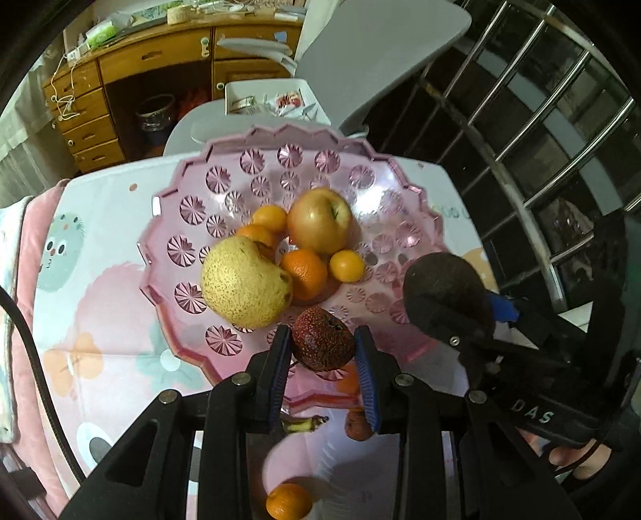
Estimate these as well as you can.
Q: Please report the distance between the lens and the point at (329, 261).
A: 23.7 centimetres.
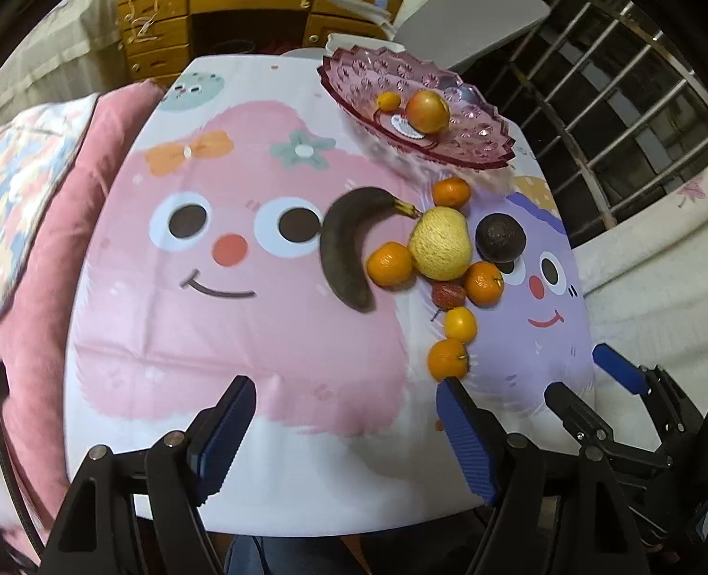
Q: Please report the distance between the lens and the point at (383, 277).
A: 24.4 centimetres.
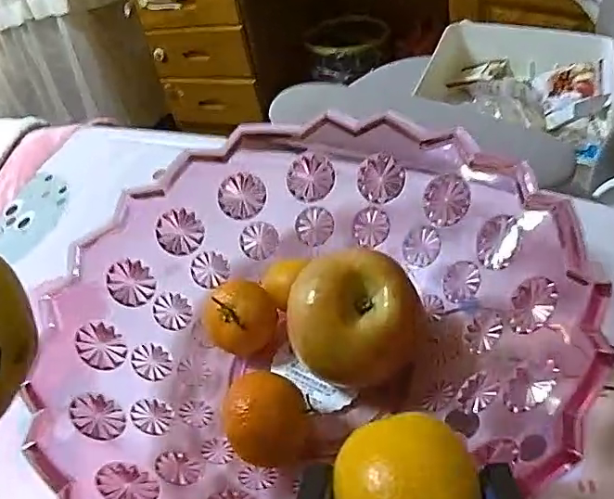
Q: Please report the distance between the lens and the point at (121, 73).
A: 150.9 centimetres.
